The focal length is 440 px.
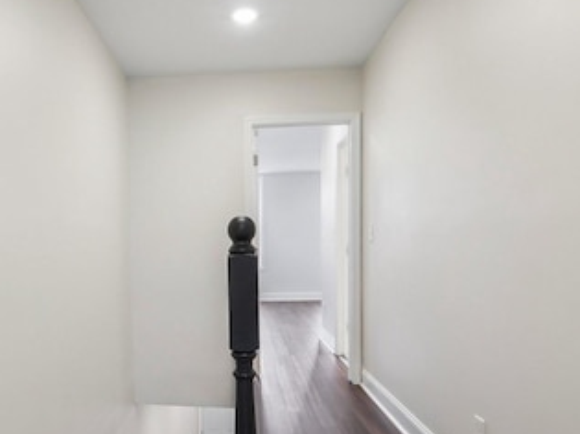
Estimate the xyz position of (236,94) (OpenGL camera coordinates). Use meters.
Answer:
(-0.47, 0.96, -3.56)

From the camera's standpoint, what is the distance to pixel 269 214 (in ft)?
30.1

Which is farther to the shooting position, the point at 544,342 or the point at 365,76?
the point at 365,76

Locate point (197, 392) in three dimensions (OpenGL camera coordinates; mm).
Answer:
(-763, -1419, -3394)

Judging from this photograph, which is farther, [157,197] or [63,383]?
[157,197]

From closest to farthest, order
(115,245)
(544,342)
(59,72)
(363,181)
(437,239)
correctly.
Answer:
(544,342) < (59,72) < (437,239) < (115,245) < (363,181)

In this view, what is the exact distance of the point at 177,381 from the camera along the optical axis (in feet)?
11.0

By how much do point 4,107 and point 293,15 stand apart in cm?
183

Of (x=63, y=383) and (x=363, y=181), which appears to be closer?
(x=63, y=383)

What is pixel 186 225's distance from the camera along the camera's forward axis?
3.45m

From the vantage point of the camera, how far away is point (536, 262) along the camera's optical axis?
1.65 metres

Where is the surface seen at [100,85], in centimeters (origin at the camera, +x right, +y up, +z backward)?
(-123, 85, -269)

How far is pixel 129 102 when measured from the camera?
3428 millimetres

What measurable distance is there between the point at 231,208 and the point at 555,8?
2.35 m

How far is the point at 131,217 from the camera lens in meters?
3.37

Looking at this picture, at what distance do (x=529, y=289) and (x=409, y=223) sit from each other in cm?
108

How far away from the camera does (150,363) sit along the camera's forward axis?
3.33m

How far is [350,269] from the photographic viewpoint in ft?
11.9

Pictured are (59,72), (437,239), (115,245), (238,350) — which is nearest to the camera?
(238,350)

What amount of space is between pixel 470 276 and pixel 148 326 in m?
2.37

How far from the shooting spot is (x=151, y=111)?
345cm

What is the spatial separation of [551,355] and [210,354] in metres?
2.45

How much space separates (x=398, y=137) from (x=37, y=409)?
2.46 meters
